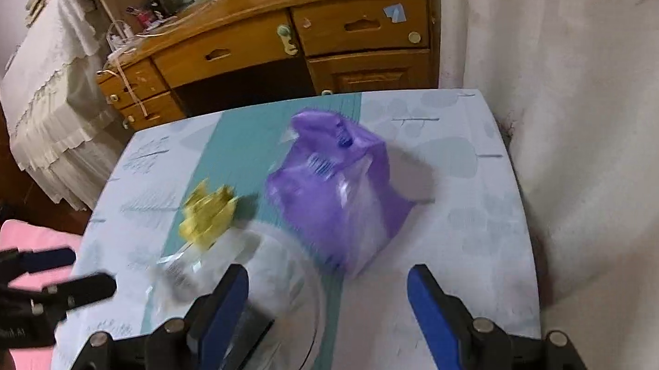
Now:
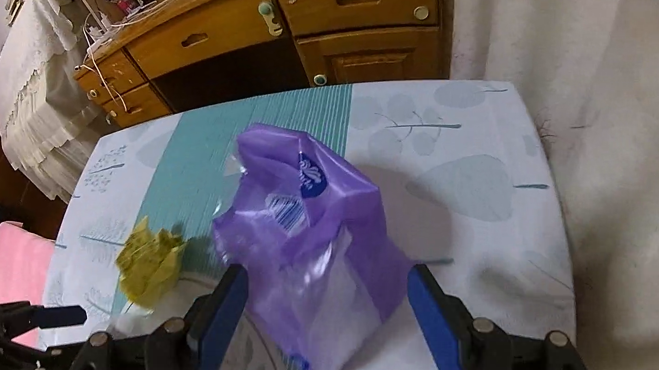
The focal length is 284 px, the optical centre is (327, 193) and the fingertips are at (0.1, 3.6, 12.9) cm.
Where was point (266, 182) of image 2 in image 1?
[310, 146]
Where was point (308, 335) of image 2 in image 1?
[340, 240]
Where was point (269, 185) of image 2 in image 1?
[312, 148]
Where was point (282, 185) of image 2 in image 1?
[320, 149]
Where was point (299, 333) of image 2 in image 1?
[334, 240]
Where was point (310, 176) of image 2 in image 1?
[342, 137]
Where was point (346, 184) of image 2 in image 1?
[366, 139]
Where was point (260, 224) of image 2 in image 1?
[304, 175]
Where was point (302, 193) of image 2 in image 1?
[339, 146]
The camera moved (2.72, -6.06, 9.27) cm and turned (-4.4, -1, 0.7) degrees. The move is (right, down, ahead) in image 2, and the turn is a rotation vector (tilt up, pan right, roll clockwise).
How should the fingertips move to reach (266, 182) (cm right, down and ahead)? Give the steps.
Match in image 1: (310, 146)
Lens distortion: small
Corrected for the turn = (310, 146) rotated by (4.4, 1, -0.7) degrees = (314, 123)
Parallax in y = 123 − 182 = -59 px
Pixels from centre = 123 − 193 = -70 px
Depth = (focal length × move down − pixels from centre × move ahead) / parallax = (284 × (-6.06) − (-70) × 9.27) / (-59) = (-1721.04 − (-648.9)) / (-59) = -1072.14 / (-59) = 18.2 cm
Right of the camera = (x − centre x) × depth / focal length = (266 − 327) × 18.2 / 284 = -3.9 cm
Down from the camera = (y − centre y) × depth / focal length = (182 − 193) × 18.2 / 284 = -0.7 cm
From the fingertips = (right, down, depth) − fingertips = (-3.9, -0.7, 18.2) − (0.1, 3.6, 12.9) = (-4.0, -4.3, 5.3) cm
Between the fingers? no
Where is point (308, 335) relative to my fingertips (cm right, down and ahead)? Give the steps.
Match in image 1: (340, 240)
Lens distortion: too large to triangulate
Depth ≈ 14.2 cm
Right of the camera ≈ -1.0 cm
Down from the camera ≈ 7.8 cm
From the fingertips = (right, down, depth) − fingertips = (-1.0, 7.8, 14.2) − (0.1, 3.6, 12.9) = (-1.1, 4.2, 1.3) cm
Between the fingers? no
